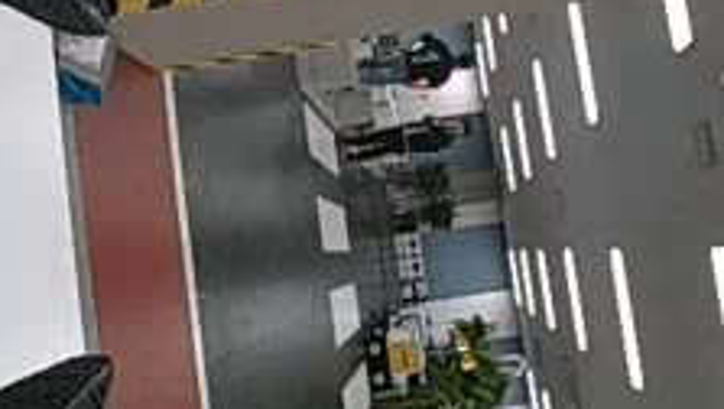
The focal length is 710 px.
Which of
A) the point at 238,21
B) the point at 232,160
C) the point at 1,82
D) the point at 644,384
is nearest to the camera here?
the point at 1,82

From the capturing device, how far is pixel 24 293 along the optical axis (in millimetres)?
510

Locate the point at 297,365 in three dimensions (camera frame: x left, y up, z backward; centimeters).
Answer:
(45.6, -114.0, -505.0)

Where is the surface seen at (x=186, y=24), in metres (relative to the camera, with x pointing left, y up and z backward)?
(0.649, 0.671, -2.624)

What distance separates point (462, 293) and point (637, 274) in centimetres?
428.6

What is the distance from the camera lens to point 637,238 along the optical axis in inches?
222.94

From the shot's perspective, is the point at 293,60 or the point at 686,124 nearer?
the point at 686,124

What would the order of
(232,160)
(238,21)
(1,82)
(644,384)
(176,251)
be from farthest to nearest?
(644,384) → (232,160) → (176,251) → (238,21) → (1,82)

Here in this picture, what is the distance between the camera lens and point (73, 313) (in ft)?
1.863

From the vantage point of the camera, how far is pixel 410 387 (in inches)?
352.12

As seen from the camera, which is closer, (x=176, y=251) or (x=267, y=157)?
(x=176, y=251)

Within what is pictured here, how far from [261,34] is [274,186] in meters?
2.498

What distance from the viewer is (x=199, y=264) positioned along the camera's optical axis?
3378mm

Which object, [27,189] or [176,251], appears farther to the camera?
[176,251]

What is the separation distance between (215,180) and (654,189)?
10.461 ft

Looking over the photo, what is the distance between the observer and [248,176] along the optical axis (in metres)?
4.491

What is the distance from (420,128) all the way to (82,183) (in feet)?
22.768

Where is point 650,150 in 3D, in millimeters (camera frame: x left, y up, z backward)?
(-2085, 387, -5001)

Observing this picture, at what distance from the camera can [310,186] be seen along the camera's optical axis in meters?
6.686

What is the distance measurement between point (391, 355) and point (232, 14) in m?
6.870

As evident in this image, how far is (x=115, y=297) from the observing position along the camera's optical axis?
97.29 inches

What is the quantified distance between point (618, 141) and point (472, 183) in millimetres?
4265

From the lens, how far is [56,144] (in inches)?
22.87
